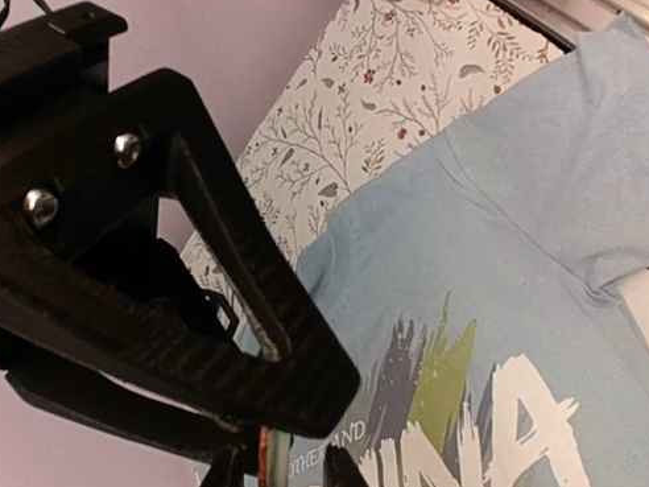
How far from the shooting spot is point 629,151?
0.804 feet

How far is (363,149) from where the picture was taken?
460 mm

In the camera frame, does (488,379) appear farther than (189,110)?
Yes

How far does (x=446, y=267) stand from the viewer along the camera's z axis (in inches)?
13.66

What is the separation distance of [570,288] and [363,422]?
21.6 cm

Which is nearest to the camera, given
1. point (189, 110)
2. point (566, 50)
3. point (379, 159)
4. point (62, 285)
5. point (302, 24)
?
point (62, 285)

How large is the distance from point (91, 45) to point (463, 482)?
1.124 feet

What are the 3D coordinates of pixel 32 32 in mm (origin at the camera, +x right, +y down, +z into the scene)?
(-61, -45, 73)

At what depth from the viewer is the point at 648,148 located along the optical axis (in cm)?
23.4

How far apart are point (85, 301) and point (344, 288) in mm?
371

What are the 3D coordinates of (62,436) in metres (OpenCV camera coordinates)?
(-0.385, 0.293, 0.550)

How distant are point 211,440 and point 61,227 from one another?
65 mm

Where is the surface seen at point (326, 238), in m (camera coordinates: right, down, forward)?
(0.002, -0.005, 0.444)

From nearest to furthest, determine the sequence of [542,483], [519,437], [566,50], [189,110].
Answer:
[189,110]
[542,483]
[519,437]
[566,50]

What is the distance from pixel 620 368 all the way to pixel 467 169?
18.3 cm

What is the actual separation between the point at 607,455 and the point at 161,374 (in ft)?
0.908

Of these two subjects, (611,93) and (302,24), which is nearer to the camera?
(611,93)

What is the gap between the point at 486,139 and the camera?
0.328 m

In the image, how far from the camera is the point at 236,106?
688 mm

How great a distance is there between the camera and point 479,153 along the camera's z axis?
0.330m

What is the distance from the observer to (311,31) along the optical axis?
628 mm

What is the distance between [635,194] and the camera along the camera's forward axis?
0.786 feet
